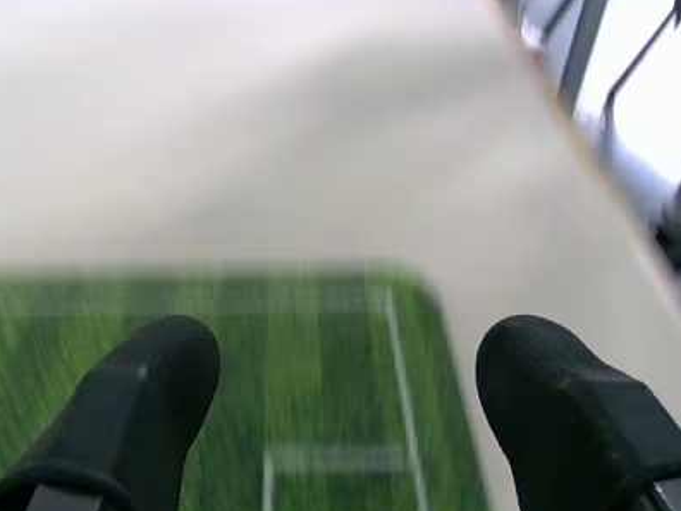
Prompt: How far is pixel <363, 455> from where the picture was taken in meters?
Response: 0.145

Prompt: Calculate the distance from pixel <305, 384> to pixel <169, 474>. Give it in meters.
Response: 0.079

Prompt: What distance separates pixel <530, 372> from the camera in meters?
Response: 0.090

